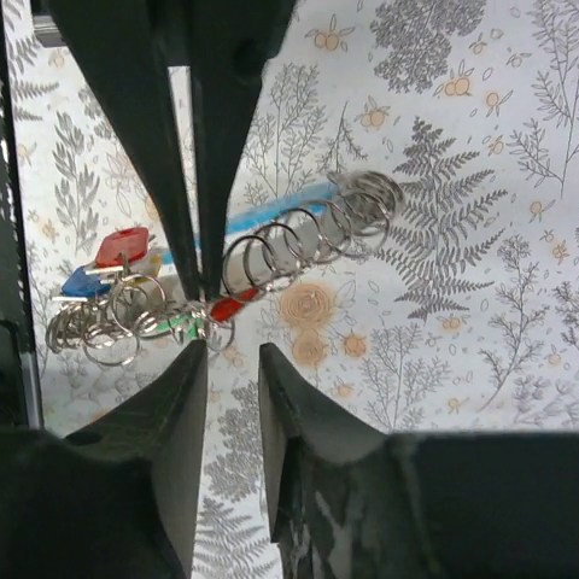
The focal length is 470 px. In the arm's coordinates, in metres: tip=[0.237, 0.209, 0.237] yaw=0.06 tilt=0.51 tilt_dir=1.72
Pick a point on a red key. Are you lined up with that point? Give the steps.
Red key: at (226, 308)
Spot straight below the gripper: (251, 212)
Error right in the picture ≈ -0.004 m
Error up in the picture ≈ 0.005 m (measured parallel to the ground, though from here the point appears below the landing spot)
Picture right, in the arm's axes = (cos(yaw), sin(yaw)) = (cos(0.06), sin(0.06)) = (0.998, 0.060)
Picture up, in the arm's axes = (-sin(yaw), cos(yaw)) = (-0.060, 0.998)
Move = error right × picture right + error up × picture up = -0.004 × (0.998, 0.060) + 0.005 × (-0.060, 0.998) = (-0.004, 0.005) m
New position = tip + move = (0.237, 0.209) + (-0.004, 0.005) = (0.233, 0.214) m
Length of the move = √((-0.004)² + 0.005²) = 0.006 m
Lined up (within 0.02 m)? 0.006 < 0.02, so yes
